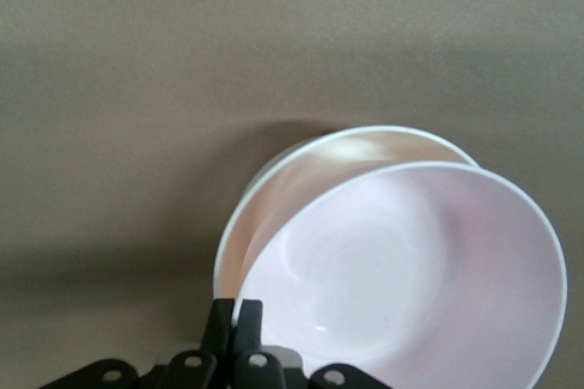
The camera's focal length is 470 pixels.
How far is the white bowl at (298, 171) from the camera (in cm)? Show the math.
True span ≈ 10.3 cm
Edge pixels: (217, 247), (426, 132)
Span in the image = √((426 - 217)² + (247 - 132)²) = 239 px
Distance = focal length × true span / span in the image = 470 × 10.3 / 239 = 20.3 cm
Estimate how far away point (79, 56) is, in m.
0.181
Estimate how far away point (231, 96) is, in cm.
19.4
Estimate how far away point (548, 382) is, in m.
0.261
